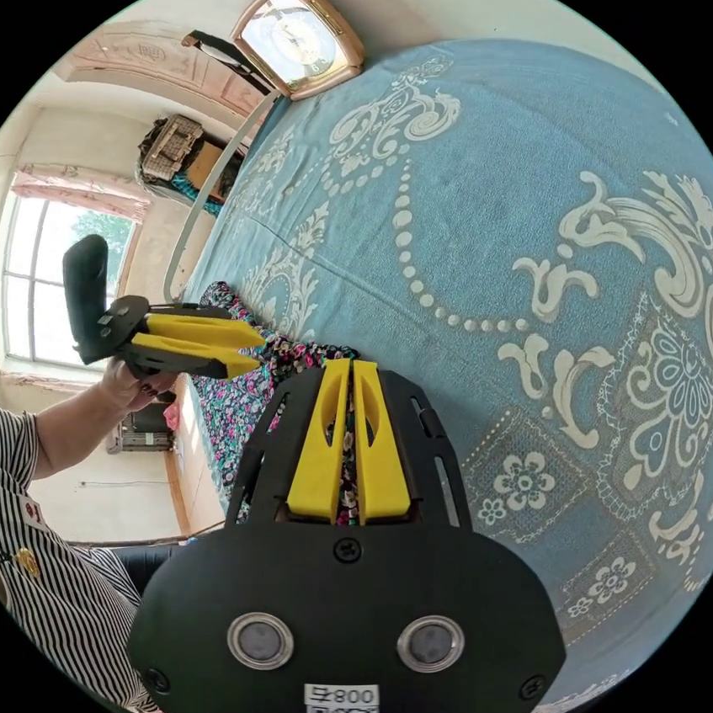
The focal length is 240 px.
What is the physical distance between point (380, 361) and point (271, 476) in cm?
13.1

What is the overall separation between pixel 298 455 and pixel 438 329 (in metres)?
0.124

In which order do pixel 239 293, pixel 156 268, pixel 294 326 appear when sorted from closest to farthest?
pixel 294 326, pixel 239 293, pixel 156 268

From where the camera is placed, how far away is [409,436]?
0.078 metres

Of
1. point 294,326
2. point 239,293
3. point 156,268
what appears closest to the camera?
point 294,326

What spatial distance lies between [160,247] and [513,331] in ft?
9.216

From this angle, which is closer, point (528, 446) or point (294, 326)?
point (528, 446)

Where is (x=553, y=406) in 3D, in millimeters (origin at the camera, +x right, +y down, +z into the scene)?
(110, 26, 104)

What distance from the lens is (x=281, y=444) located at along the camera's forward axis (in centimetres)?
7.2

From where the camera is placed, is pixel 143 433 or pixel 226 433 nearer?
pixel 226 433

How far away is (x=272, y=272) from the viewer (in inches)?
12.23

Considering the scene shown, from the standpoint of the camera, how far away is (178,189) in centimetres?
124.8

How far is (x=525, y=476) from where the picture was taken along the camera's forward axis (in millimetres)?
105

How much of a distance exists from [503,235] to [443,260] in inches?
1.88

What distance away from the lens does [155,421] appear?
2445 mm

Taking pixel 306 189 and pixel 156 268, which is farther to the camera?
pixel 156 268

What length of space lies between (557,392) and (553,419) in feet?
0.050

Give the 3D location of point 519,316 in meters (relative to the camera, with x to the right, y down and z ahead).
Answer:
(0.099, -0.025, 0.123)

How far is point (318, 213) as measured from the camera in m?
0.267

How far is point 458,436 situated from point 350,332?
120 mm

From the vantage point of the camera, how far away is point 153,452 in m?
2.464

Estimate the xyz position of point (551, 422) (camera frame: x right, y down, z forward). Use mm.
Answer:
(110, 35, 103)

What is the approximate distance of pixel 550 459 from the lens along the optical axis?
9.9cm
